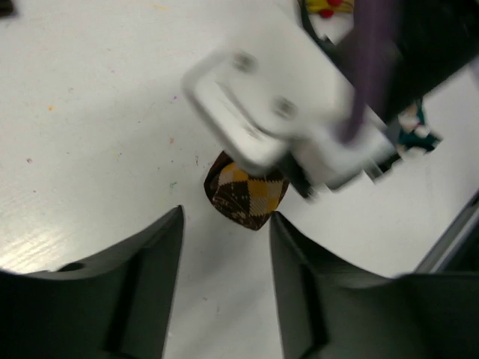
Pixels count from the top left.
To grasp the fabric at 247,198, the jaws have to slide right.
